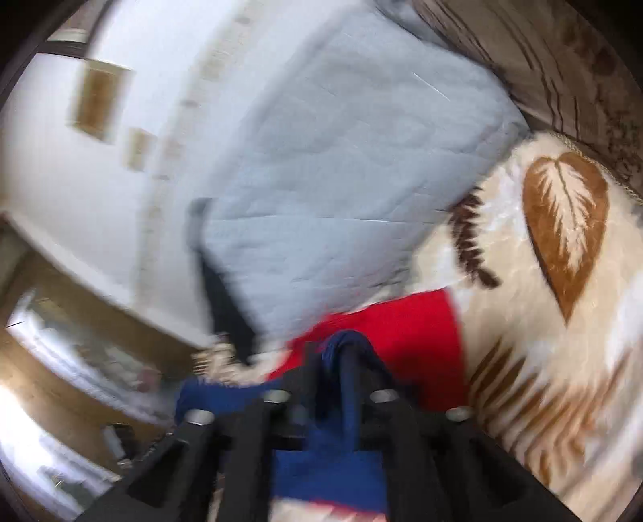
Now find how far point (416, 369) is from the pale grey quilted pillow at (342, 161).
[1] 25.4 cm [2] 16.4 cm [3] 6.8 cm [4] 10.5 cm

1

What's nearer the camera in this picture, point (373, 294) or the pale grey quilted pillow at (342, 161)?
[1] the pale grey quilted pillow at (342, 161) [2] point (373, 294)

1

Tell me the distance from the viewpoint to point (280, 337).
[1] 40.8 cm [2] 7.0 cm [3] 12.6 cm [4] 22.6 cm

1

